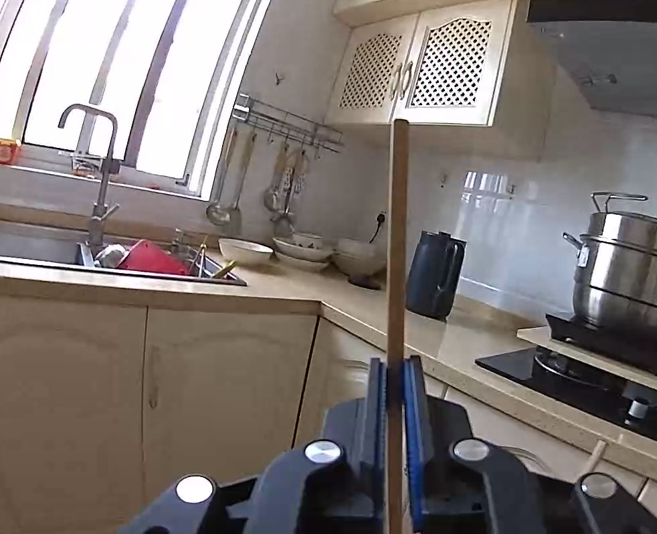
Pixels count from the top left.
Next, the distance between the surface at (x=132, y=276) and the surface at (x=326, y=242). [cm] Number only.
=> 87.7
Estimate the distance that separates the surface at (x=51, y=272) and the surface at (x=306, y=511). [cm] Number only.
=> 80.9
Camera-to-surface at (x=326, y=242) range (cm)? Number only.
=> 157.2
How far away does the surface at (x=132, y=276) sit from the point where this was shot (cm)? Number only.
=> 80.6
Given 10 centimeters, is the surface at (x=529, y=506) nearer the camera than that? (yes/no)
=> Yes
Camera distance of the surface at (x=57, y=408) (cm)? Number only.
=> 67.6
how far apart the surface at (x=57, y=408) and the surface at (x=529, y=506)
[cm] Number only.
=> 89.6
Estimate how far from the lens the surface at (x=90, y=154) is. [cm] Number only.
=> 114.9
